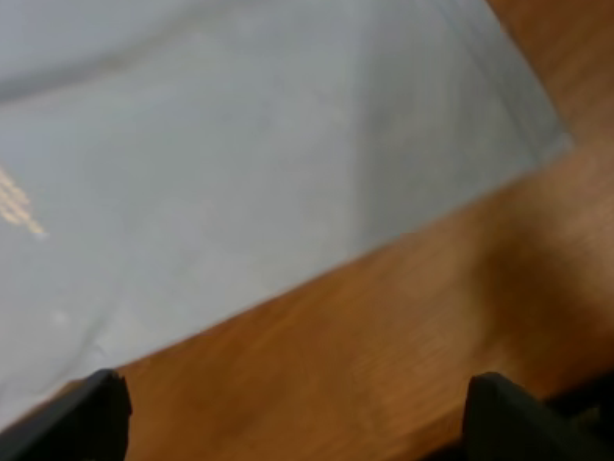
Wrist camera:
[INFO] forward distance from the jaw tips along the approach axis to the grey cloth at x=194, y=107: 17.4 cm.
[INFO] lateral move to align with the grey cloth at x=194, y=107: Left by 5.0 cm.
